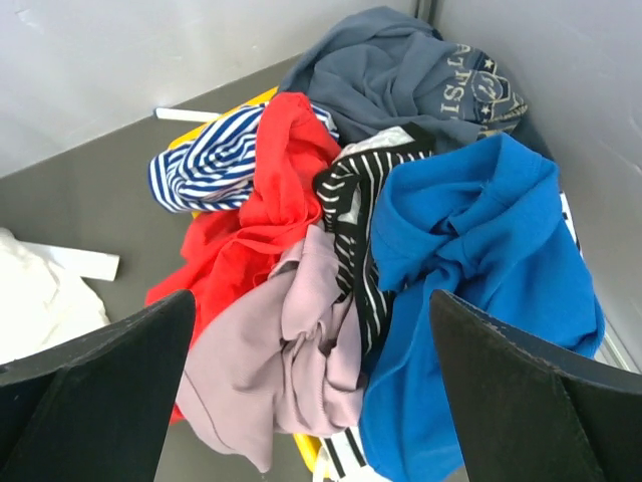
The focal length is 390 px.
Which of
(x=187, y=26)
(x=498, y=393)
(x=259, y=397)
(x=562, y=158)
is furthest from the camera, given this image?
(x=187, y=26)

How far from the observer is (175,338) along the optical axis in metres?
0.13

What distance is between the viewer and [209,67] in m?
0.49

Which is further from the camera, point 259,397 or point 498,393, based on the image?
point 259,397

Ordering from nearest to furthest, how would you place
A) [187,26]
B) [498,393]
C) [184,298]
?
[498,393], [184,298], [187,26]

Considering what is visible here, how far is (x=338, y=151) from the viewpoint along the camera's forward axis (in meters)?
0.35

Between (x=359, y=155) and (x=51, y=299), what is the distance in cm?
37.6

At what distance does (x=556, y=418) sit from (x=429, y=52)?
0.36 metres

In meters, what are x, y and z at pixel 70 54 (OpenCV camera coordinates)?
(-0.265, -0.201, 0.411)

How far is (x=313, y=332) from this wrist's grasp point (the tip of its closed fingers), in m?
0.15

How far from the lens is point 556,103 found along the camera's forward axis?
375mm

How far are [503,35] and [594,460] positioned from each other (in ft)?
1.48

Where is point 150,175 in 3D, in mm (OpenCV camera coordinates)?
(-168, -68, 387)

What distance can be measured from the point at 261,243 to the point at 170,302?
0.19m

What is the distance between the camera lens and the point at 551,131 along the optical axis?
1.303ft

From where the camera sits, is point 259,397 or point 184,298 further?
point 259,397

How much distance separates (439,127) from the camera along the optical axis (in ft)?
1.10

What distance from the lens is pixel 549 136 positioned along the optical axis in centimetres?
40.3

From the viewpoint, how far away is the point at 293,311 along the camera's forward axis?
0.974ft

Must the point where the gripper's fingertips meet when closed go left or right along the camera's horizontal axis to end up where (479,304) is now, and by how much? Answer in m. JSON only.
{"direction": "right", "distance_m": 0.105}

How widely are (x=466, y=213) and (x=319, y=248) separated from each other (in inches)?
4.39

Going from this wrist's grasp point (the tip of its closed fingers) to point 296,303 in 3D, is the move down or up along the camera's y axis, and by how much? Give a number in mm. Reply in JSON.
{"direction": "down", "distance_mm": 25}

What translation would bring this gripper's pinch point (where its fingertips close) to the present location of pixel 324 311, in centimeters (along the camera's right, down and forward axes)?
(0.6, 3.1, 14.8)

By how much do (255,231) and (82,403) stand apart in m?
0.25

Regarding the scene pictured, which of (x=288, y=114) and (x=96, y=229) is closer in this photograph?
(x=288, y=114)

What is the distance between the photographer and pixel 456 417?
12.1 centimetres

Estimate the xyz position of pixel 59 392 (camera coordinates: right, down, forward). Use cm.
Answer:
(-4.8, 2.7, 7.1)
